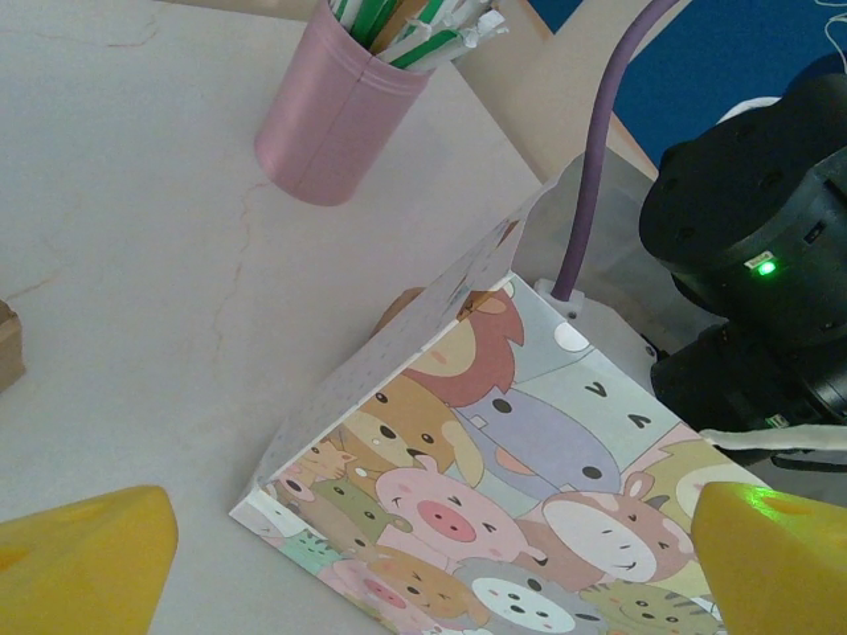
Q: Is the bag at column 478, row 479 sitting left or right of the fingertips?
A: right
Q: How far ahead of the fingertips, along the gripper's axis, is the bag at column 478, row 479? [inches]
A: 3.2
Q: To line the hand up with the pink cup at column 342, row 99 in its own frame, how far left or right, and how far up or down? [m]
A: left by 0.067; up by 0.050
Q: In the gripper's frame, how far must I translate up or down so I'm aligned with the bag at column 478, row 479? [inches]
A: down by 2.7
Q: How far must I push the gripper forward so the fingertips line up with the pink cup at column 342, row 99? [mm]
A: 361
